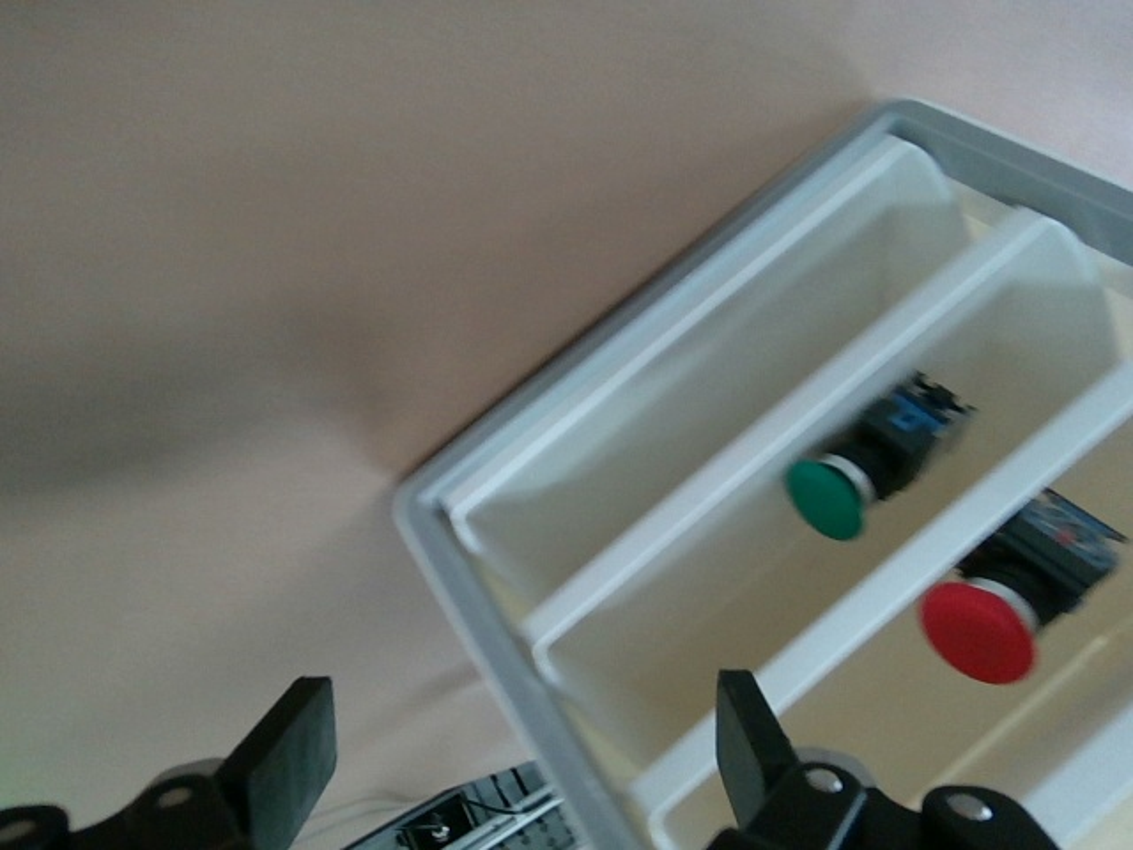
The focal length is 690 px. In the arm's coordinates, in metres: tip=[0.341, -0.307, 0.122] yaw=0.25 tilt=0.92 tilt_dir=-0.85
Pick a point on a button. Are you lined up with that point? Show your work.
Button: at (978, 629)
Going straight down, the gripper lands at: (344, 362)
Offset right in the picture ≈ 0.149 m
Offset up in the picture ≈ -0.060 m
Picture right, in the arm's axes = (cos(yaw), sin(yaw)) = (cos(0.25), sin(0.25)) = (0.969, 0.247)
Picture up, in the arm's axes = (-sin(yaw), cos(yaw)) = (-0.247, 0.969)
Move = offset right * picture right + offset up * picture up = 0.149 * (0.969, 0.247) + (-0.060) * (-0.247, 0.969) = (0.159, -0.021) m
Target = tip + move = (0.341, -0.307) + (0.159, -0.021) = (0.500, -0.328) m
Distance to move = sqrt(0.159^2 + (-0.021)^2) = 0.160 m
Lined up (within 0.02 m)? 0.160 >= 0.02, so no
